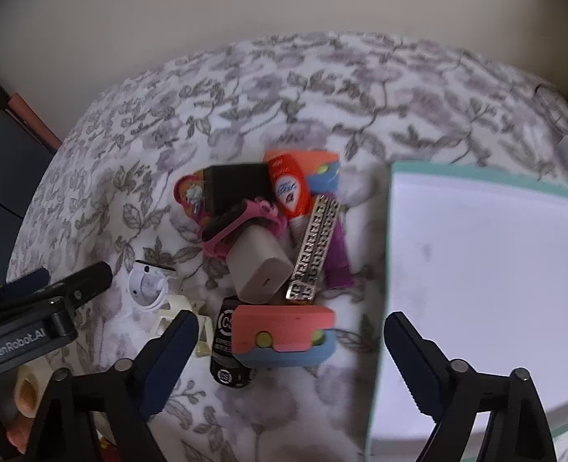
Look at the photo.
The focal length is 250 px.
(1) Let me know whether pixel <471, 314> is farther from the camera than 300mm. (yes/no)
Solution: No
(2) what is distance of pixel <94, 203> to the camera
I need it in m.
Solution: From the lens, pixel <94, 203> is about 0.311m away.
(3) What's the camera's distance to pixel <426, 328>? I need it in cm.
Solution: The range from the camera to pixel <426, 328> is 15.0cm.
